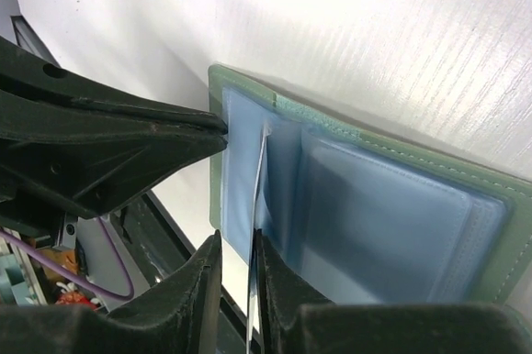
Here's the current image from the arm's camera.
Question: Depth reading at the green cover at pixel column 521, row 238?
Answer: ~10 cm.

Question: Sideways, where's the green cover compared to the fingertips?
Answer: Right: 8 cm.

